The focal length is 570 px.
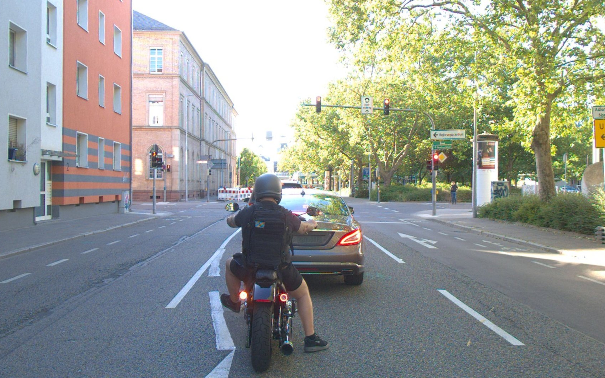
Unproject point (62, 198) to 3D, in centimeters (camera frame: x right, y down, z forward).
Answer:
(-918, 33, 2180)

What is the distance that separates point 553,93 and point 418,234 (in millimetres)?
7566

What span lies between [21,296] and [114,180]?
20802 millimetres

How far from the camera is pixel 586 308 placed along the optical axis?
24.6 feet

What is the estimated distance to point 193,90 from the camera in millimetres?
54769

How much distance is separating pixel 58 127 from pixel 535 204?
17.7 metres

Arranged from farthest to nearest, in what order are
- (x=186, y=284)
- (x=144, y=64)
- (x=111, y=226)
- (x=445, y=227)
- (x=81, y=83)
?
(x=144, y=64) > (x=81, y=83) > (x=445, y=227) > (x=111, y=226) > (x=186, y=284)

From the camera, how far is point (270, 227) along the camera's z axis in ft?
15.9

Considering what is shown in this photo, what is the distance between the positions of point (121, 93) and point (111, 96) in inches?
75.1

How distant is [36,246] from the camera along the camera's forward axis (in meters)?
14.2

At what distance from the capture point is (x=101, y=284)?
920 centimetres

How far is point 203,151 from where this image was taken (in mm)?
60429

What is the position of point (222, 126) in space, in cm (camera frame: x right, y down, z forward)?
(-1096, -816, 7837)

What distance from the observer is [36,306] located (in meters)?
7.50

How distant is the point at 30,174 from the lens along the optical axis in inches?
740

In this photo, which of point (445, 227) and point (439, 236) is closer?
point (439, 236)

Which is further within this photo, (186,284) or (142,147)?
(142,147)

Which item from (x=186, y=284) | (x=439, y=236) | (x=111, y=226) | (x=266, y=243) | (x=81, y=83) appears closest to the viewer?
(x=266, y=243)

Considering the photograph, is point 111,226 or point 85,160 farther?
point 85,160

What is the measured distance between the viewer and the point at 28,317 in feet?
22.5

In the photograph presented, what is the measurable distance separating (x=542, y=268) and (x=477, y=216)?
15200 mm

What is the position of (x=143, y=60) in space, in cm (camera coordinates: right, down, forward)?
(-1331, -1029, 4789)

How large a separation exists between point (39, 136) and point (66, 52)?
402cm
